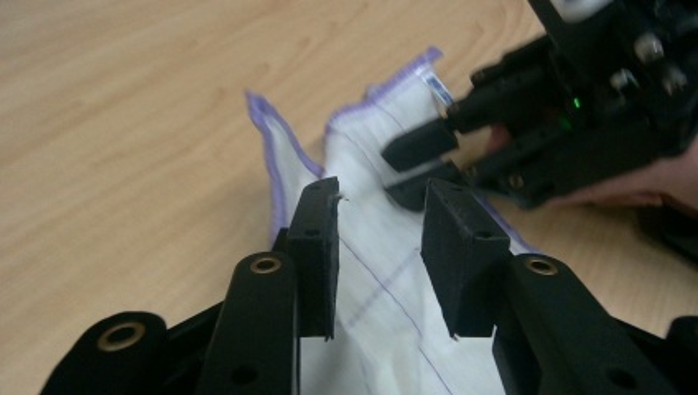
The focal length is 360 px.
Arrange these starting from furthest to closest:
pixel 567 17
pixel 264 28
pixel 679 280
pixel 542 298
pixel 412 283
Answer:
pixel 264 28
pixel 679 280
pixel 412 283
pixel 567 17
pixel 542 298

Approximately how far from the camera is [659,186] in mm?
149

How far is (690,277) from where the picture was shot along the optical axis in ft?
0.644

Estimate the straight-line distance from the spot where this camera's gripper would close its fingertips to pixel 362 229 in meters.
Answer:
0.072

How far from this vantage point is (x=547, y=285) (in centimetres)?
6.4

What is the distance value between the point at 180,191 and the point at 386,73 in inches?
6.92

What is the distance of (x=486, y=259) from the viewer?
2.90 inches

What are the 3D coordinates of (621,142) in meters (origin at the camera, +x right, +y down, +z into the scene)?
(0.101, -0.020, 0.131)

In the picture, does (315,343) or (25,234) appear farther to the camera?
(25,234)

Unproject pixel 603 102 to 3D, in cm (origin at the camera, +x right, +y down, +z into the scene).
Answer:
(9.9, -3.6, 13.7)

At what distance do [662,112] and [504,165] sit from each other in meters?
0.054

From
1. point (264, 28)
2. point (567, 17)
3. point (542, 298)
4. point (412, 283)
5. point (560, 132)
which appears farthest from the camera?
point (264, 28)

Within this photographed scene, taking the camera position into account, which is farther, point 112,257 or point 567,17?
point 112,257

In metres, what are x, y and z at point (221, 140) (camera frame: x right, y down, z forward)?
(-0.081, -0.036, 0.229)

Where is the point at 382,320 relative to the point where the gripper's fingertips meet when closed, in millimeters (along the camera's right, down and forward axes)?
(5, 49, 50)

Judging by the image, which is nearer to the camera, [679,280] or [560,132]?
[560,132]

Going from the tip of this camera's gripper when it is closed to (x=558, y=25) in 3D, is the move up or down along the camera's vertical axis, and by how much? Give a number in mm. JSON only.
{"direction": "up", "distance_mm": 70}

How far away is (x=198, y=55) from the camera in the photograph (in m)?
0.278

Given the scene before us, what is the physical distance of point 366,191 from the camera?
0.647 feet

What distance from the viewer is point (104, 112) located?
236 mm

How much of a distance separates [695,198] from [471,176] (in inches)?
3.64

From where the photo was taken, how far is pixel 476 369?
15.6 centimetres

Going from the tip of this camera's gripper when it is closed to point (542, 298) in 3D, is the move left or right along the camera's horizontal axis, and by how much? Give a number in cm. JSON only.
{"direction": "right", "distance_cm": 2.3}

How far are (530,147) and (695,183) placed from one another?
0.218 feet

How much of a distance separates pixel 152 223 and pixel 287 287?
158mm

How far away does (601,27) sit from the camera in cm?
12.6

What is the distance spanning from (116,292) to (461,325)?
0.165 meters
